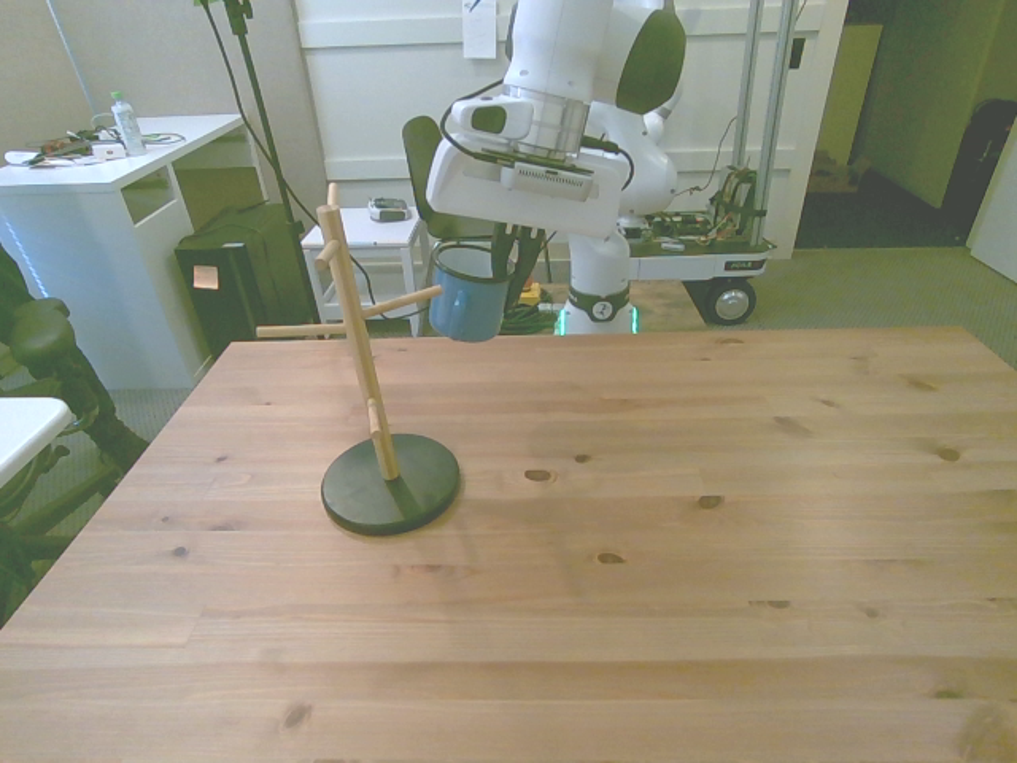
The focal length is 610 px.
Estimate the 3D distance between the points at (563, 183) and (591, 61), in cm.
11.3
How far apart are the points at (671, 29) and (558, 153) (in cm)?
17.2
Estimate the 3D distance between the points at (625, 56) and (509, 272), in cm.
23.9
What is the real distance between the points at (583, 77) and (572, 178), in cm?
9.4
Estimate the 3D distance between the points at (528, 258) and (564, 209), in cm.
6.3
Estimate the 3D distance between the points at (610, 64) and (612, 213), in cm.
14.3
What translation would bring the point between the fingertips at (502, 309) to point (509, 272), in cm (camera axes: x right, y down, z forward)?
0.7, -3.6, -3.0
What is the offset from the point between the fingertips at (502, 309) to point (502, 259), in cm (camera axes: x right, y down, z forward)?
0.0, -4.8, -3.9
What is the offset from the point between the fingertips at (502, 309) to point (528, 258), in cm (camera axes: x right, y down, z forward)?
2.7, -5.0, -3.4
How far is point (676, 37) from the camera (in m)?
0.604
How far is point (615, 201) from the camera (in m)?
0.636
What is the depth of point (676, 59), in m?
0.609
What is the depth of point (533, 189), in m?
0.614
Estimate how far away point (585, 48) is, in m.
0.540
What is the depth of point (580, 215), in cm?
63.6
